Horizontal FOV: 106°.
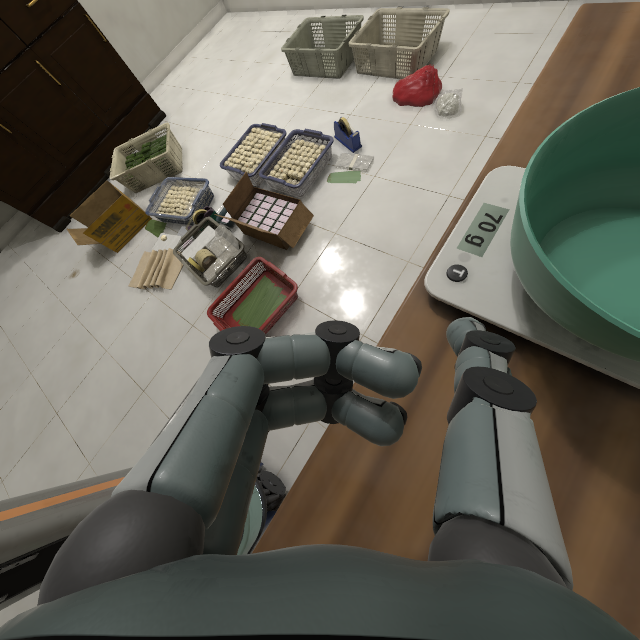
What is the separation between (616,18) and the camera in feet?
0.984

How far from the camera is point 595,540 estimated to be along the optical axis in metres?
0.162

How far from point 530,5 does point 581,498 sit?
260.5cm

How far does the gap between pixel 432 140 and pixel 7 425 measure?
2844mm

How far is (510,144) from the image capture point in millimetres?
278

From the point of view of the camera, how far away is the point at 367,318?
104.2 cm

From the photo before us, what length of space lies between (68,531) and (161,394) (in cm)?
71.7

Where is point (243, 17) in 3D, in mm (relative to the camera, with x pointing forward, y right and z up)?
(2343, -753, 2977)

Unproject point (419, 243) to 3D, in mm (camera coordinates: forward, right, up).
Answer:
(1099, 459, 353)

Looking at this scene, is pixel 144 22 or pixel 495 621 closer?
pixel 495 621

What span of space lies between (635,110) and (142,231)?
2099 mm

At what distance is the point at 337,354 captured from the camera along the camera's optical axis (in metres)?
0.081

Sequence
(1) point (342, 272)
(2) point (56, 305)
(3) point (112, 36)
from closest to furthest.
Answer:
(1) point (342, 272), (2) point (56, 305), (3) point (112, 36)

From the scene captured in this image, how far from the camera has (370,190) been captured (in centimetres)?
126.7

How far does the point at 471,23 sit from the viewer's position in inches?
59.16

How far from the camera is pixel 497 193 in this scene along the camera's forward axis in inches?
9.55

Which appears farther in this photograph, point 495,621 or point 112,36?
point 112,36

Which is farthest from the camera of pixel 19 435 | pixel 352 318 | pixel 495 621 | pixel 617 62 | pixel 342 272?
pixel 19 435

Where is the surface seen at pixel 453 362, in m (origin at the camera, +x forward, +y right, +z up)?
(0.219, 0.123, -0.039)

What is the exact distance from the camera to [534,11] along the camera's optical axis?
4.602 feet

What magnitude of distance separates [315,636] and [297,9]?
11.460ft

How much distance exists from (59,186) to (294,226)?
1.980 m

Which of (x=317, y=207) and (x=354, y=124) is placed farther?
(x=354, y=124)
